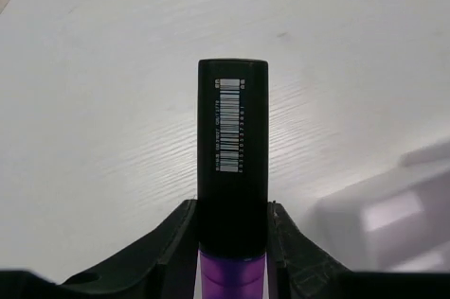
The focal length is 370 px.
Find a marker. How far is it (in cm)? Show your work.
Position in the image: (233, 85)
Endpoints: (198, 190), (267, 191)
Span in pixels = √((267 − 198)² + (191 − 190)²) = 69 px
Real span ≈ 2.5 cm
Depth = focal length × real span / span in pixels = 370 × 2.5 / 69 = 13.4 cm
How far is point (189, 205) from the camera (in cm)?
13.7
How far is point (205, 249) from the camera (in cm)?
13.9
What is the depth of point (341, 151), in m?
0.349
